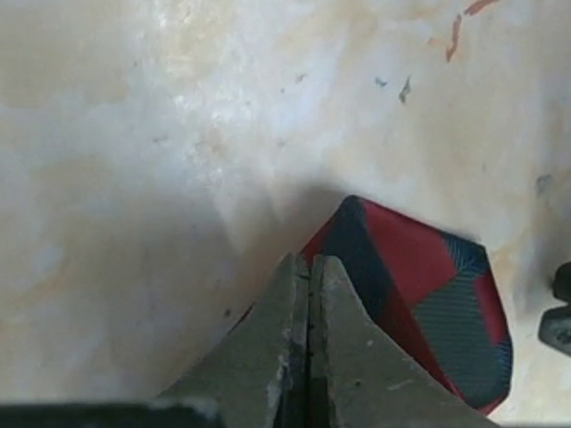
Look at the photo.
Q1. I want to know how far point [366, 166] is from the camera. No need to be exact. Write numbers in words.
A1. eighteen centimetres

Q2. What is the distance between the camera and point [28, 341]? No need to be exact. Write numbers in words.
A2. fifteen centimetres

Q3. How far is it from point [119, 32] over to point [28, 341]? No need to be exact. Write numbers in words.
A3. six centimetres

